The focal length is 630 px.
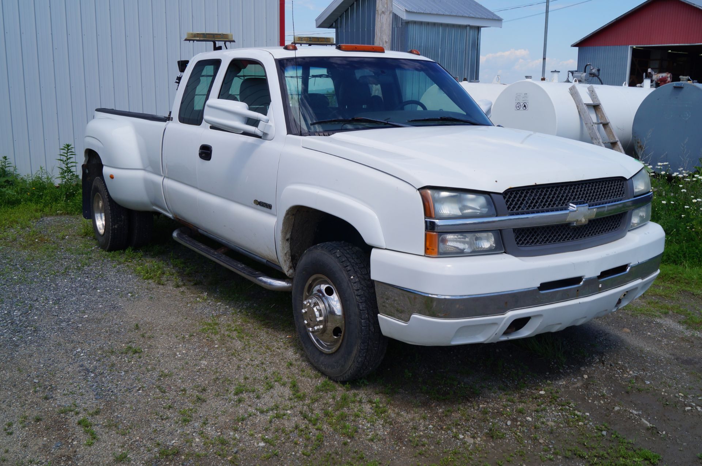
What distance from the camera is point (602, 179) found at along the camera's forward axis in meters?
3.60

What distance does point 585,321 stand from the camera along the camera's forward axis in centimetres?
359

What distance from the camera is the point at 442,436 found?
3334 millimetres

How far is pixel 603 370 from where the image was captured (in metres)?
4.09

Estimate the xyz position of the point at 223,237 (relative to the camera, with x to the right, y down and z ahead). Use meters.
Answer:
(-1.00, 0.04, 4.94)

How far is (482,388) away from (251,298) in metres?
2.38

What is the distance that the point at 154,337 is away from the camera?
4609 millimetres

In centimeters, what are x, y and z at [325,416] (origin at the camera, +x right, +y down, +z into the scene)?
(-14, 103, 353)

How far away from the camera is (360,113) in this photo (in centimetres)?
436

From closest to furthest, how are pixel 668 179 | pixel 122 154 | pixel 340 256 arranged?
1. pixel 340 256
2. pixel 122 154
3. pixel 668 179

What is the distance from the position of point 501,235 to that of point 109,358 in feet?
9.00

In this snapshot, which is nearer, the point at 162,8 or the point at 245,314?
the point at 245,314

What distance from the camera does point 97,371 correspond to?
160 inches

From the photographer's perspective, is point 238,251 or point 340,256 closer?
point 340,256

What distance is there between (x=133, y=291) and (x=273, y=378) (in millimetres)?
2240

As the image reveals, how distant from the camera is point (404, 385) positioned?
3.89 meters

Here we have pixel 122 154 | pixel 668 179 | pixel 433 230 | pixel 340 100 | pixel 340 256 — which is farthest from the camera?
pixel 668 179

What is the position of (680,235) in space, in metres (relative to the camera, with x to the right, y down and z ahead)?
(3.48, 0.03, 6.66)

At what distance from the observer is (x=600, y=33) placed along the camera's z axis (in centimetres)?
3127

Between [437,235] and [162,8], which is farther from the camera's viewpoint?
[162,8]

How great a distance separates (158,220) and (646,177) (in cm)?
594

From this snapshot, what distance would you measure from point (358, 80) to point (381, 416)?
2.36m

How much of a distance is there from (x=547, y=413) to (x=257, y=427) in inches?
63.9
